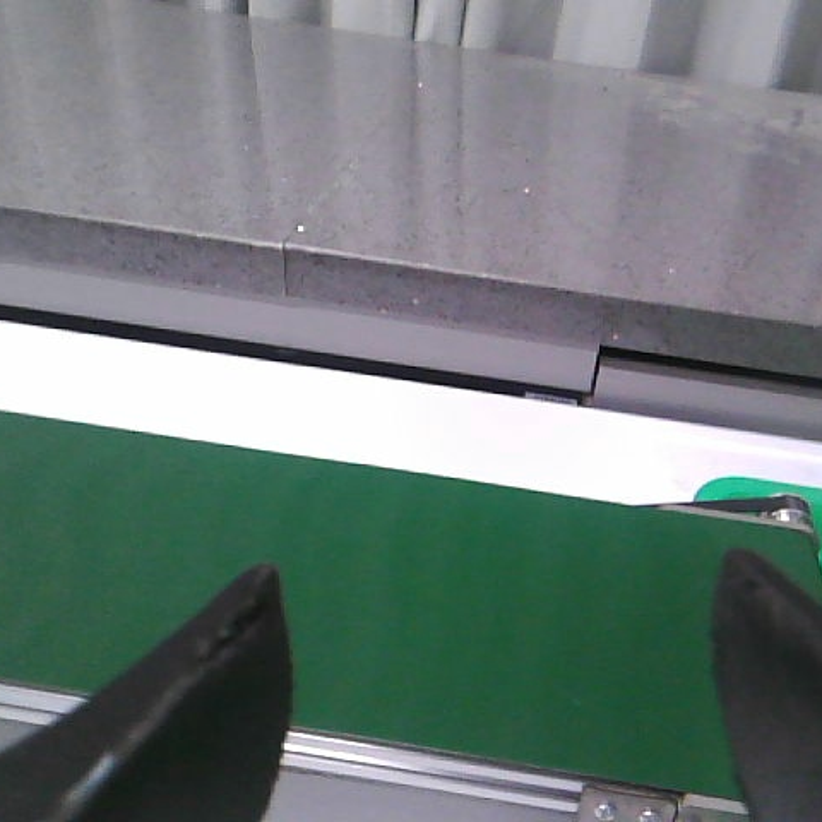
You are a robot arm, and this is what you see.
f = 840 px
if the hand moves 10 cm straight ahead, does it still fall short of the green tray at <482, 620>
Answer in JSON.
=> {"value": true}
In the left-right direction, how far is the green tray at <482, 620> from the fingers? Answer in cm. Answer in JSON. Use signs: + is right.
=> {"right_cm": -0.9}
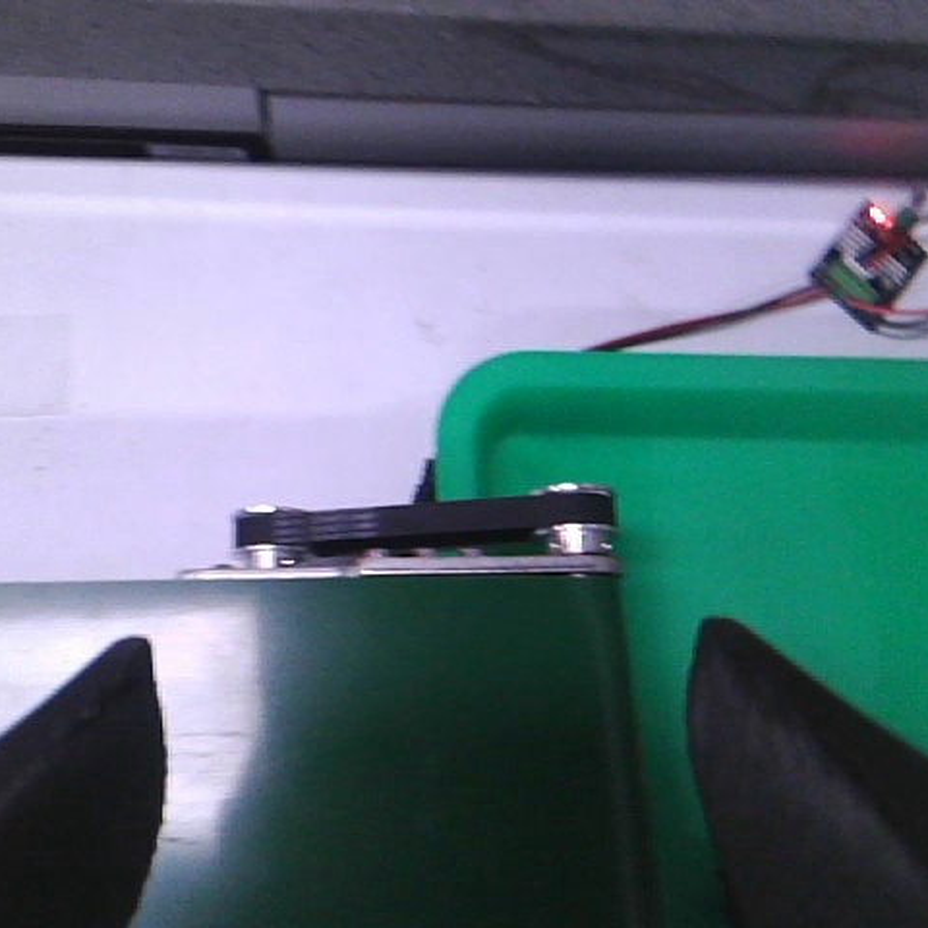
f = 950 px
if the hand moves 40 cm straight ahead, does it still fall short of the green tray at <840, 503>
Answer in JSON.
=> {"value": false}
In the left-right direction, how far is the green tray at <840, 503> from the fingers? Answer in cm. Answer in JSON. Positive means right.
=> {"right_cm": 15.7}
